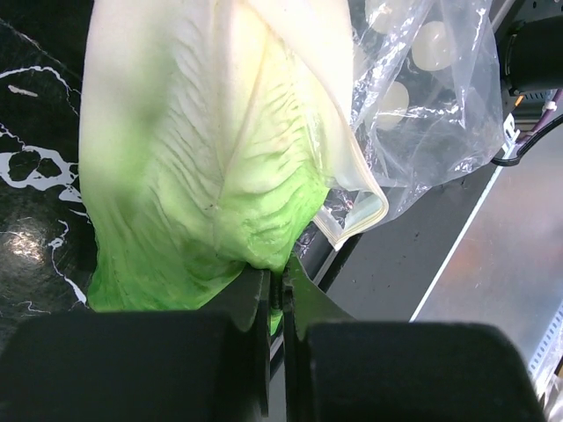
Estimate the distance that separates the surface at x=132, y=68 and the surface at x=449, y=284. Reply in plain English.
The surface at x=132, y=68 and the surface at x=449, y=284 sit about 37.8 cm from each other.
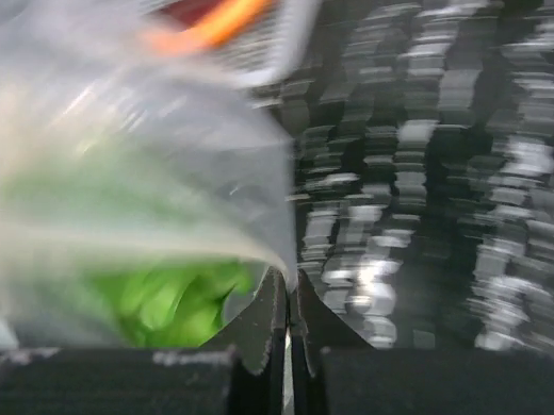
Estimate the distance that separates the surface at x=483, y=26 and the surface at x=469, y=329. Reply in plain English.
The surface at x=483, y=26 and the surface at x=469, y=329 sit about 34.4 cm from each other.
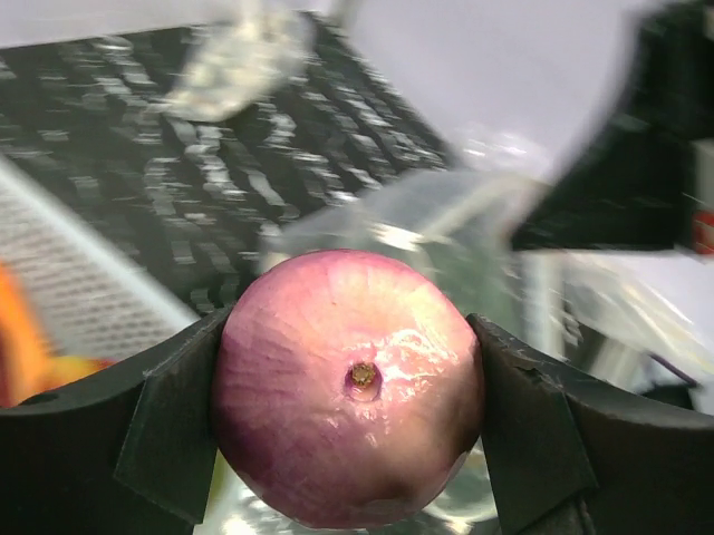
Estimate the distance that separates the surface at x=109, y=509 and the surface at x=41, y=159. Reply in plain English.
The surface at x=109, y=509 and the surface at x=41, y=159 sit about 47.0 cm from each other.
